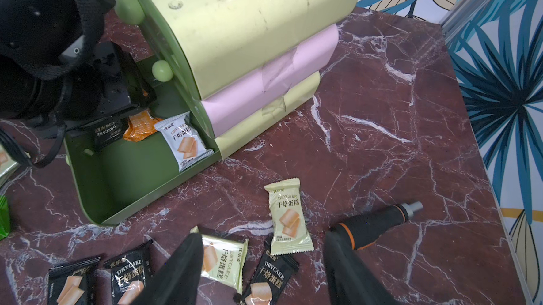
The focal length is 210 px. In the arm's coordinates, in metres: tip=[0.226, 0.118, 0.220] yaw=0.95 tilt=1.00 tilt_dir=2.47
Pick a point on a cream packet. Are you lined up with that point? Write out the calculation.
Cream packet: at (290, 240)
Where the gripper would land if lowered straight down: (250, 252)
Gap right in the picture ≈ 0.052 m
Gap up in the picture ≈ 0.013 m
Picture right, in the arm's axes = (cos(yaw), sin(yaw)) = (cos(0.95), sin(0.95)) = (0.582, 0.813)
Picture up, in the arm's axes = (-sin(yaw), cos(yaw)) = (-0.813, 0.582)
Move = gap right × picture right + gap up × picture up = 0.052 × (0.582, 0.813) + 0.013 × (-0.813, 0.582) = (0.020, 0.050) m
Target = tip + move = (0.226, 0.118) + (0.020, 0.050) = (0.246, 0.168) m
Distance to move = √(0.020² + 0.050²) = 0.054 m
Lined up (within 0.02 m)? 0.054 ≥ 0.02, so no
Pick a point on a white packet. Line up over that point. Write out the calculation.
White packet: at (180, 134)
Where the gripper would land if lowered straight down: (250, 252)
Gap right in the picture ≈ -0.111 m
Gap up in the picture ≈ 0.142 m
Picture right, in the arm's axes = (cos(yaw), sin(yaw)) = (cos(0.95), sin(0.95)) = (0.582, 0.813)
Picture up, in the arm's axes = (-sin(yaw), cos(yaw)) = (-0.813, 0.582)
Move = gap right × picture right + gap up × picture up = -0.111 × (0.582, 0.813) + 0.142 × (-0.813, 0.582) = (-0.180, -0.008) m
Target = tip + move = (0.226, 0.118) + (-0.180, -0.008) = (0.046, 0.110) m
Distance to move = √((-0.180)² + (-0.008)²) = 0.180 m
Lined up before moving (within 0.02 m)? 0.180 ≥ 0.02, so no
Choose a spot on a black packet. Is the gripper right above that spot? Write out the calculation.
Black packet: at (72, 276)
Where the gripper would land if lowered straight down: (250, 252)
Gap right in the picture ≈ -0.206 m
Gap up in the picture ≈ -0.025 m
Picture right, in the arm's axes = (cos(yaw), sin(yaw)) = (cos(0.95), sin(0.95)) = (0.582, 0.813)
Picture up, in the arm's axes = (-sin(yaw), cos(yaw)) = (-0.813, 0.582)
Move = gap right × picture right + gap up × picture up = -0.206 × (0.582, 0.813) + (-0.025) × (-0.813, 0.582) = (-0.100, -0.182) m
Target = tip + move = (0.226, 0.118) + (-0.100, -0.182) = (0.126, -0.064) m
Distance to move = √((-0.100)² + (-0.182)²) = 0.208 m
Lined up (within 0.02 m)? 0.208 ≥ 0.02, so no
